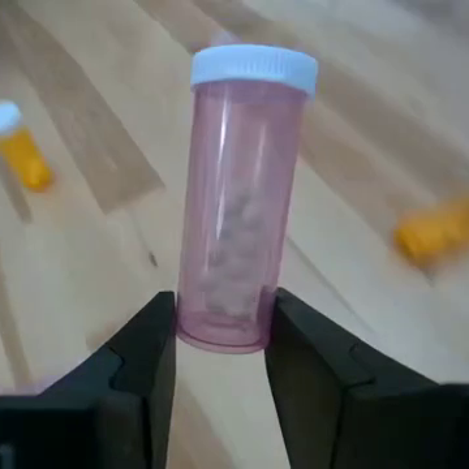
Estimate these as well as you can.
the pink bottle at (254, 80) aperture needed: 2.2 cm
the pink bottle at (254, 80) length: 6.5 cm
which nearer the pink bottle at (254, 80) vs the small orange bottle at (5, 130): the pink bottle
